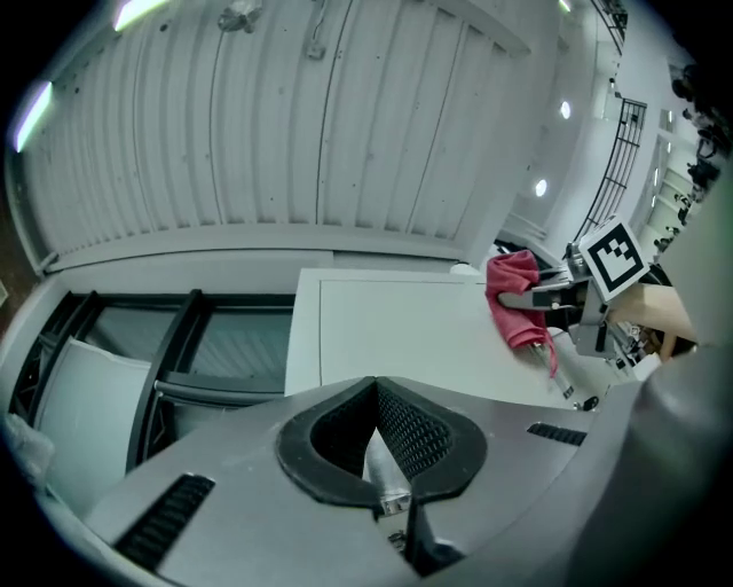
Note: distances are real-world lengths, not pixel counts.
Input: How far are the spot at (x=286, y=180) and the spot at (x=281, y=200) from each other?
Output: ~0.139 m
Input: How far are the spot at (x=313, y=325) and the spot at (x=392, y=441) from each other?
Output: ~0.138 m
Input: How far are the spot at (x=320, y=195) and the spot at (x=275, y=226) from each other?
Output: ~0.383 m
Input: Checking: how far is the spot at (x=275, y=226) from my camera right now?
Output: ~1.095 m
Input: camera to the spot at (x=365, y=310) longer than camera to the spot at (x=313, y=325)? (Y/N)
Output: Y
